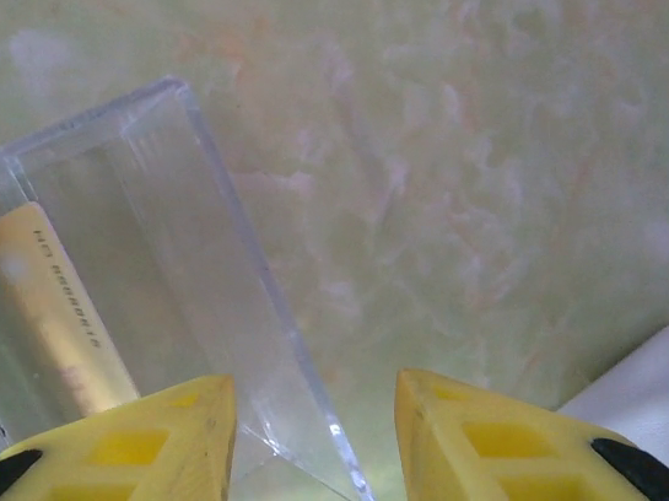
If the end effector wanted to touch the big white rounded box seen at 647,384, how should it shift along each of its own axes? right: 130 millimeters / down: 67 millimeters / forward: 68 millimeters
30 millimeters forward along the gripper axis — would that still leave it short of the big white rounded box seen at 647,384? yep
